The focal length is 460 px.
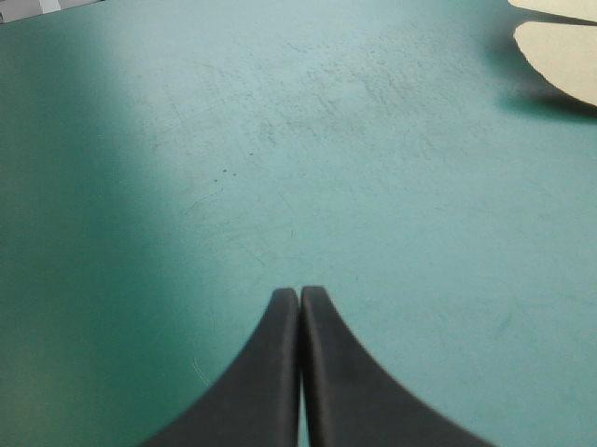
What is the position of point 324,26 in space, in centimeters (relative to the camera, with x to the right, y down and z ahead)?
(3.6, -21.2, 56.4)

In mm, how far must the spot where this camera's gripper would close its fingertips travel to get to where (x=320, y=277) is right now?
196

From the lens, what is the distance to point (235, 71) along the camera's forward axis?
1.662 ft

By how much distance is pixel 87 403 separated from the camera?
0.267m

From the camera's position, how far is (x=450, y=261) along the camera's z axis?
316mm

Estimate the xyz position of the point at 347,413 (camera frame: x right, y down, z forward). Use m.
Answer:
(0.007, 0.030, 0.065)

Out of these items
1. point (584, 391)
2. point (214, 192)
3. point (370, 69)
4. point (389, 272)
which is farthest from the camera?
point (370, 69)

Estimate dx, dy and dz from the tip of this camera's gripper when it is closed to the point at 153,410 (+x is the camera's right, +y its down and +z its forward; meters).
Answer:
(-0.081, 0.087, 0.142)

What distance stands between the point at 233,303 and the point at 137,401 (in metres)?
0.079

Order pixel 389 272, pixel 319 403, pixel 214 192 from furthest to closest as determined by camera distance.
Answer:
pixel 214 192, pixel 389 272, pixel 319 403

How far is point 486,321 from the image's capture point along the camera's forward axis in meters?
0.283

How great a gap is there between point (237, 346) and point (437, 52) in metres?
0.384

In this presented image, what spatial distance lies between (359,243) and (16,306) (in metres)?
0.239

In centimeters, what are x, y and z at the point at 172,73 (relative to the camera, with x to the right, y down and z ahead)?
(-13.6, -14.1, 51.3)

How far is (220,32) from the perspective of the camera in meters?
0.571

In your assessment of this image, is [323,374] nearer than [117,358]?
Yes

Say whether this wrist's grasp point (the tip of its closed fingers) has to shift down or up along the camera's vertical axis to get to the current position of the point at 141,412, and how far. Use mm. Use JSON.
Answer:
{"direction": "down", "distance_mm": 88}

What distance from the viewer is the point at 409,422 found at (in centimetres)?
6.3

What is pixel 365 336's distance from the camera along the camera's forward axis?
0.283 m

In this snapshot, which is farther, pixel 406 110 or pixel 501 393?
pixel 406 110

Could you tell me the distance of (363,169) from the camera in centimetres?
38.5

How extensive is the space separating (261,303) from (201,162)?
6.13 inches

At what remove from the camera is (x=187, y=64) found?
0.523 metres

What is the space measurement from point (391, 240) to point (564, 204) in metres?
0.133

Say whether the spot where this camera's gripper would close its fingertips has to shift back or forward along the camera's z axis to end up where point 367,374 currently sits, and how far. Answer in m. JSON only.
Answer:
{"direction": "back", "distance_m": 0.043}

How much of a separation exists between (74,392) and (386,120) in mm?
324

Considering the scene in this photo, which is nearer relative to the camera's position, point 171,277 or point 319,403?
point 319,403
